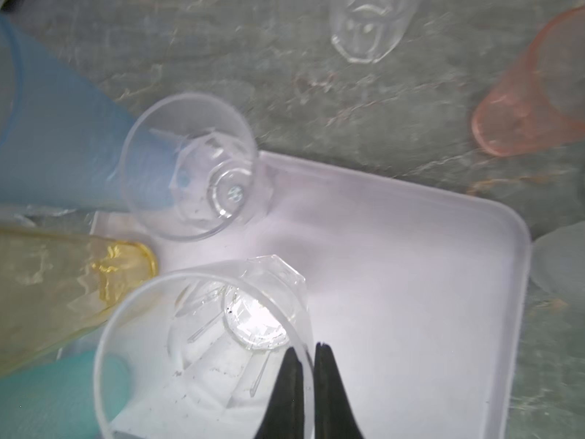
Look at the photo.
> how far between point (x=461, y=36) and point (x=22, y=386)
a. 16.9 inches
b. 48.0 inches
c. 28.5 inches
a.
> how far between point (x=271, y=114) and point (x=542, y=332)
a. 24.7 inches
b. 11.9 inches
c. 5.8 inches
b.
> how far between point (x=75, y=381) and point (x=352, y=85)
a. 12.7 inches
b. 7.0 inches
a.
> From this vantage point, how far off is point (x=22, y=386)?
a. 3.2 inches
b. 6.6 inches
b.
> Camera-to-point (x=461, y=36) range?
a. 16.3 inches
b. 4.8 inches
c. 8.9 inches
c.
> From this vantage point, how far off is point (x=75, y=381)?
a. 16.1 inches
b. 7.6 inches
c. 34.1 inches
b.
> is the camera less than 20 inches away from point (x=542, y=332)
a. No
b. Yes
b.
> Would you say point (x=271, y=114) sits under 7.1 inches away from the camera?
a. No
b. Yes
a.
